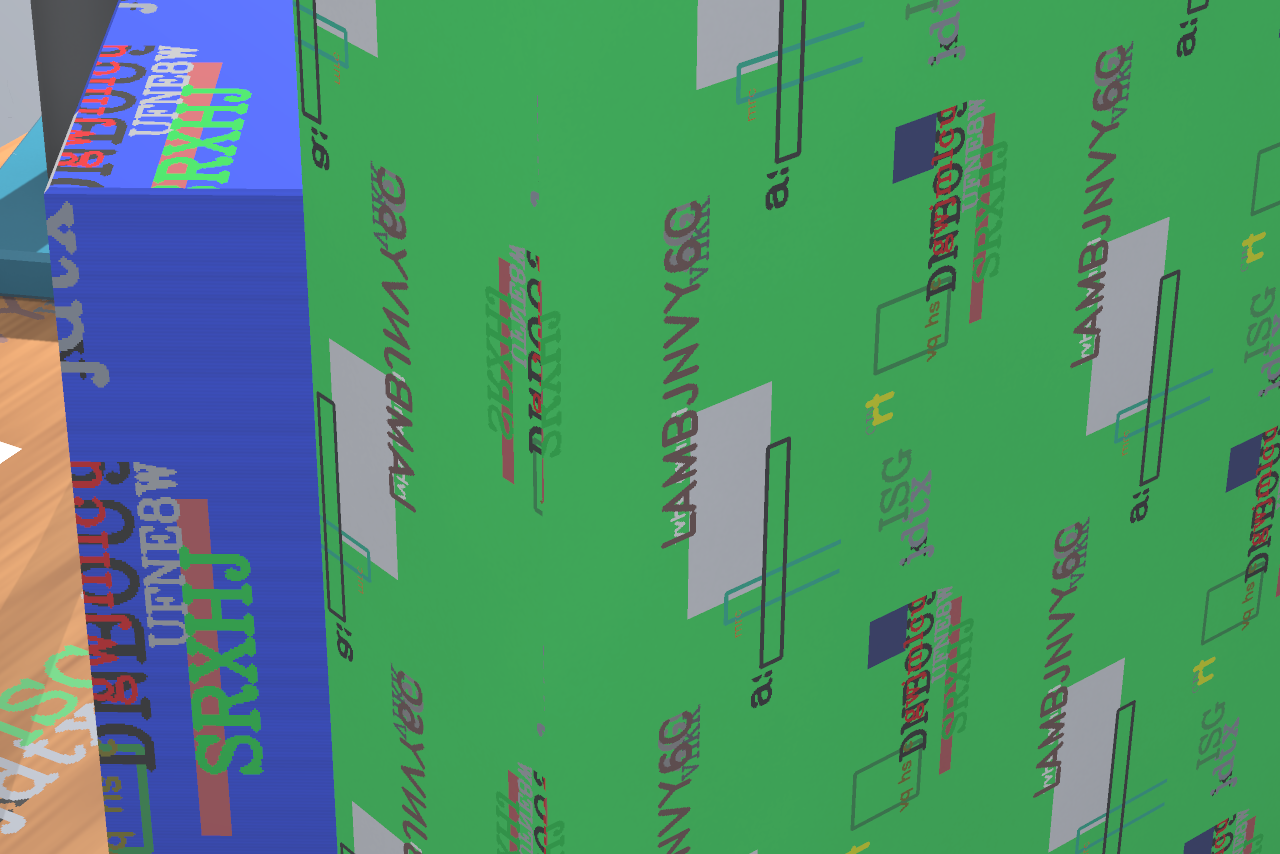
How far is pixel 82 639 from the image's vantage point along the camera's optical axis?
29.38 inches

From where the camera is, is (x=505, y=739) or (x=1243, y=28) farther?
(x=1243, y=28)

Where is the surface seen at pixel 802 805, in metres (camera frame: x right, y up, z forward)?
(0.024, -0.055, 0.460)

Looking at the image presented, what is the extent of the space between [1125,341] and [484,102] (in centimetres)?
12.8

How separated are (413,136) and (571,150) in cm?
2.7

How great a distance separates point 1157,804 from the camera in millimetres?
524

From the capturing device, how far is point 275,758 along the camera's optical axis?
0.551 metres

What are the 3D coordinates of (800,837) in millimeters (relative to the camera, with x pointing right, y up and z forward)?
(24, -60, 462)

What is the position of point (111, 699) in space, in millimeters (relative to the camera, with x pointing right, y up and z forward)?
(-92, -47, 545)

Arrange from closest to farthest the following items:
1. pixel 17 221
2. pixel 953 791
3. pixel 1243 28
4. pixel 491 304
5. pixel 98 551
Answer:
pixel 491 304 → pixel 1243 28 → pixel 953 791 → pixel 98 551 → pixel 17 221

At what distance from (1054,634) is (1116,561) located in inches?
0.60

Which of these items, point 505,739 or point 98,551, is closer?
point 505,739

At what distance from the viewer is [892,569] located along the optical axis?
0.451 m

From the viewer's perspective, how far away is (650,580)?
0.418m

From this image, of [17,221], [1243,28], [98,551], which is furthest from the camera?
[17,221]

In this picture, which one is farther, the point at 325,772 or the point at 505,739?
the point at 325,772

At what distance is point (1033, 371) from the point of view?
17.88 inches

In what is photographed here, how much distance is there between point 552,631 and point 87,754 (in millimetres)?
322

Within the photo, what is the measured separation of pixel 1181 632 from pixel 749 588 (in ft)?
0.347

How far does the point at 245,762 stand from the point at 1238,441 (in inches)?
7.15

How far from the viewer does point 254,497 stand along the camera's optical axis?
0.524 meters

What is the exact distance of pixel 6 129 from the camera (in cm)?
211.2

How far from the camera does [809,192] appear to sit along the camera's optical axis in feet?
1.337
